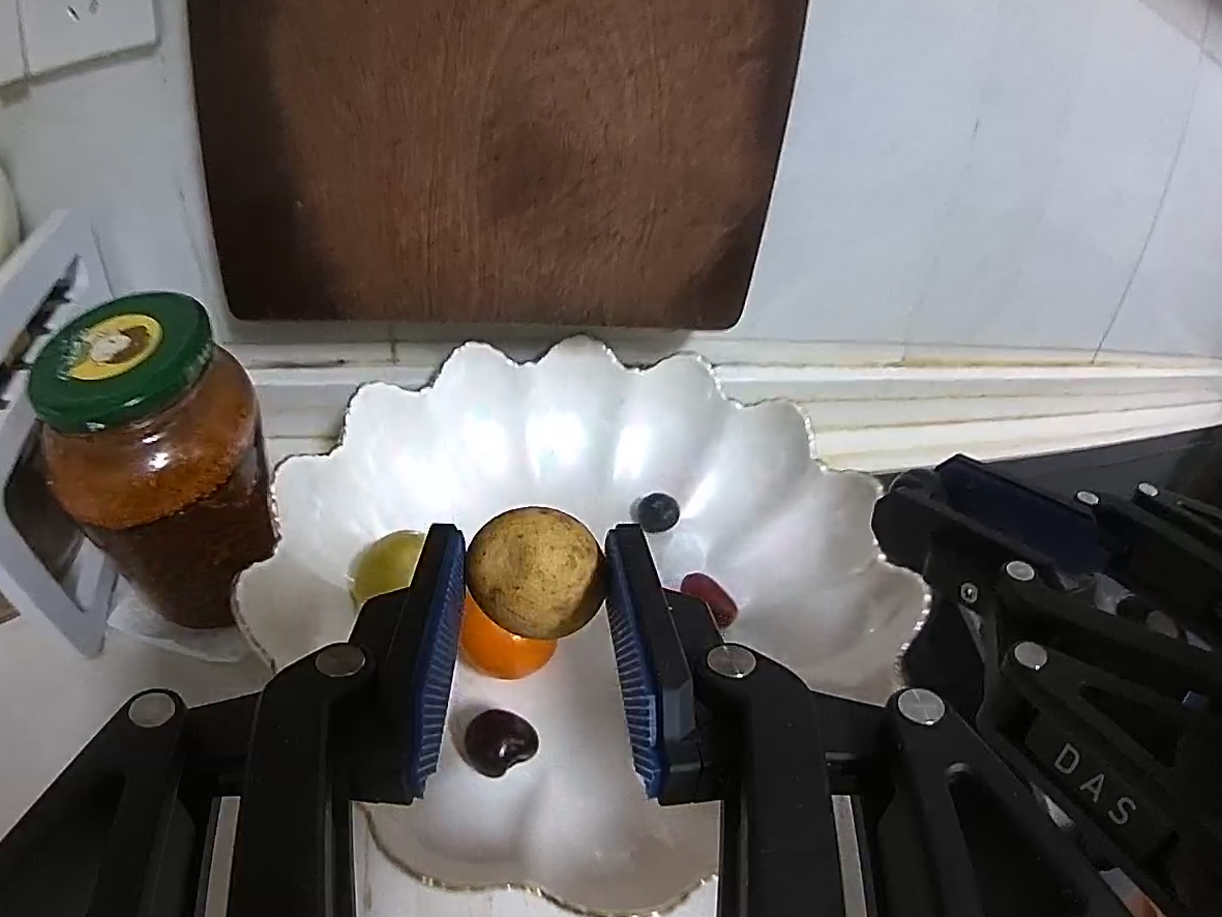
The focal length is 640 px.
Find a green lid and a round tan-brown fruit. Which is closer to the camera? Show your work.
Green lid: pixel (129, 355), depth ~ 20.6 cm
Round tan-brown fruit: pixel (532, 561), depth ~ 11.2 cm
Compare the depths: 11.2 < 20.6
Closer to the camera: round tan-brown fruit
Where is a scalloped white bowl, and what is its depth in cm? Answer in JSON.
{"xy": [572, 430], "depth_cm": 35.5}
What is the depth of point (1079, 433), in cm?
41.3
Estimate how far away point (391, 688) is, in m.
0.07
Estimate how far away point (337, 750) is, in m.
0.06
